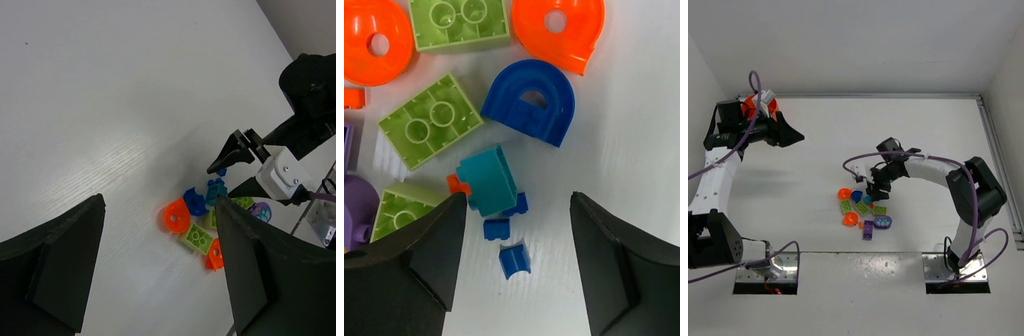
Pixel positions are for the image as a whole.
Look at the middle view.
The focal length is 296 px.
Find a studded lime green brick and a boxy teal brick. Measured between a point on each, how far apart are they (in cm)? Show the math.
Studded lime green brick: pixel (457, 10), depth: about 14.8 cm
Boxy teal brick: pixel (487, 180), depth: about 14.8 cm
Gap across the image: about 8.7 cm
Depth gap = 14.8 - 14.8 = 0.0 cm
Total distance = sqrt(gap across the image^2 + depth gap^2) = sqrt(8.7^2 + 0.0^2) = 8.7 cm
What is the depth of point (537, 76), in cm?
15.6
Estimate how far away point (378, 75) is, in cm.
15.6
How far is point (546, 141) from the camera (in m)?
0.17
